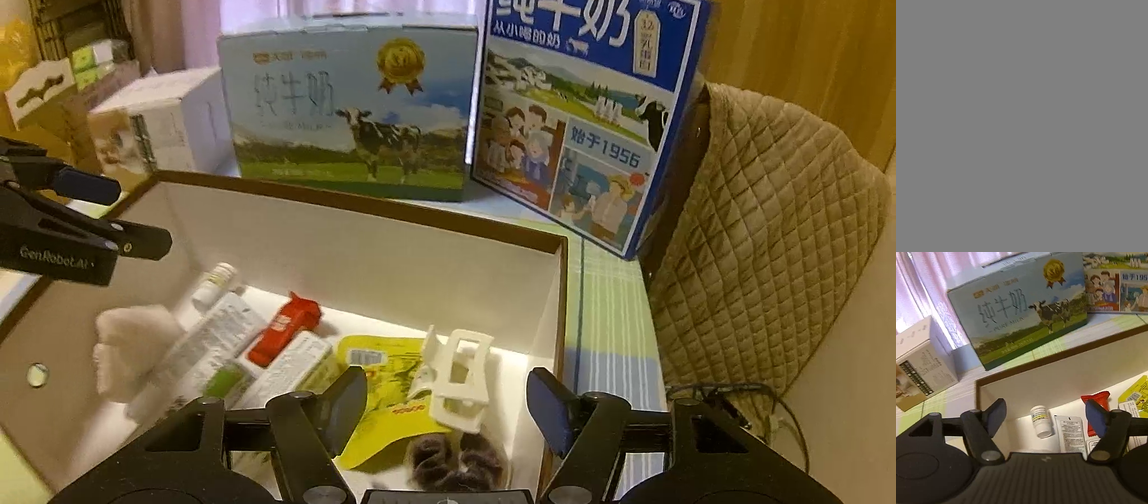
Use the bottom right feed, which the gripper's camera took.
Prompt: Grasp planning: width of the small white bottle near x=1040, y=419?
Response: 3.1 cm

Prompt: How far off is the small white bottle near x=1040, y=419 from whoever took this picture?
Response: 27.6 cm

